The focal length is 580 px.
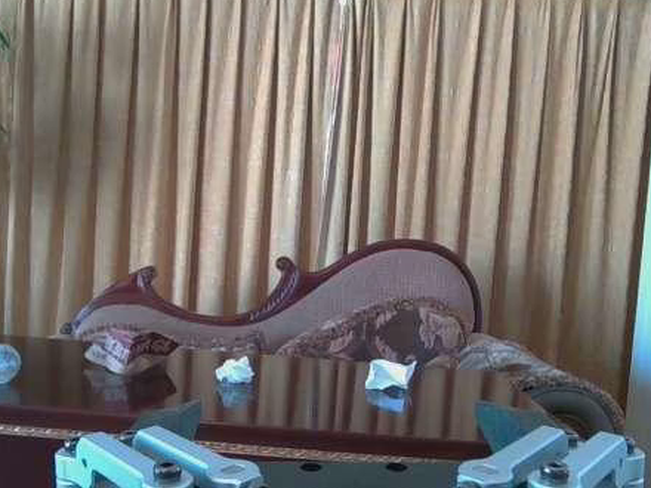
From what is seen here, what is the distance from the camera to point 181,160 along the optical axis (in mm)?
2900

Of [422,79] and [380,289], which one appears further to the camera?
[422,79]

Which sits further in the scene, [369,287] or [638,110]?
[638,110]

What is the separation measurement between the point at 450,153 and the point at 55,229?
203.5cm

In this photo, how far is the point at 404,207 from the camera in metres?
2.958

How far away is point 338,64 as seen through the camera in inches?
114.16

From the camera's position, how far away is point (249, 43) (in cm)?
291.3

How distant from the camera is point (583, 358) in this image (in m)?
2.945

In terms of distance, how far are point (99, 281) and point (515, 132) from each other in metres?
2.231

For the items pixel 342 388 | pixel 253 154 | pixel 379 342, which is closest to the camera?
pixel 342 388

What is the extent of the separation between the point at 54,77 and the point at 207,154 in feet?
2.811

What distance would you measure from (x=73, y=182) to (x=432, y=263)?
6.017 feet

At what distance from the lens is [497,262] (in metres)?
2.949

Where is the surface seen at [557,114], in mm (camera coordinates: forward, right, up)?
(2956, 1159, 645)

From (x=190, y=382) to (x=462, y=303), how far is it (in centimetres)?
158.7

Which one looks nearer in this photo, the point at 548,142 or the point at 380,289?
the point at 380,289

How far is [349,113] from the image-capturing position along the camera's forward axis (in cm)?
291.2

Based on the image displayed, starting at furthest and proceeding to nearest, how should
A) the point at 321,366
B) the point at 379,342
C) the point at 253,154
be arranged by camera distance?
the point at 253,154, the point at 379,342, the point at 321,366

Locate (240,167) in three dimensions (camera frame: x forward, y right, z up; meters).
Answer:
(2.914, -0.425, 0.378)

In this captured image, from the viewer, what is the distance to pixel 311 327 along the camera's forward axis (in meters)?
2.286

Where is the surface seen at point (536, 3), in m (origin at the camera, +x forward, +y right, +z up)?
(2.952, 1.045, 1.190)

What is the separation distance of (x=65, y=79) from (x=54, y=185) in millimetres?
532

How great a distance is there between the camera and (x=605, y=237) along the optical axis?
2.954m
